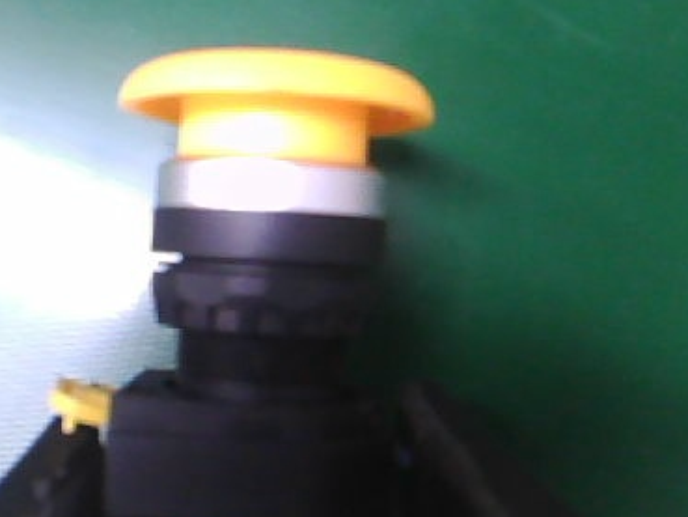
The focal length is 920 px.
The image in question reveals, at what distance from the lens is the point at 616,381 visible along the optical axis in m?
0.146

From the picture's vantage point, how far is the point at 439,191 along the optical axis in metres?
0.145

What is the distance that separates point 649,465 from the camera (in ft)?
0.480

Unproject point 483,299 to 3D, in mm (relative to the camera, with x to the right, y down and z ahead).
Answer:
(21, 6, 145)

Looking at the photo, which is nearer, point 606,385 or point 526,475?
point 526,475

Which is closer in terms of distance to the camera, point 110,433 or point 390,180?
point 110,433

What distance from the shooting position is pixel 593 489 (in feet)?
0.478

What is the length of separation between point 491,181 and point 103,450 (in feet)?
0.245

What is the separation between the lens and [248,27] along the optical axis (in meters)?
0.144

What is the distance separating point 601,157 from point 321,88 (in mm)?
66

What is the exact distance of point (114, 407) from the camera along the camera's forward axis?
0.094m

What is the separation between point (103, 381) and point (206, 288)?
52 millimetres

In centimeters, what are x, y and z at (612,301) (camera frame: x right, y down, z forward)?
(4.1, 0.6, 14.7)

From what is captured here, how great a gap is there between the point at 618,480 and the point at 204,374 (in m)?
0.076

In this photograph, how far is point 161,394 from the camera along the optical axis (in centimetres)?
9.7

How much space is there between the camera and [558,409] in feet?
0.478

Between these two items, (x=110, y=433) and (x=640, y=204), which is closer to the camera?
(x=110, y=433)

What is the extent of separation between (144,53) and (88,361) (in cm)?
4.9

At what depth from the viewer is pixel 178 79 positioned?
0.098 metres

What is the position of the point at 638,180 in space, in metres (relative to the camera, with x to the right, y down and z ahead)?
(0.045, -0.012, 0.148)

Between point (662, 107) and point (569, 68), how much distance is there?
0.051ft
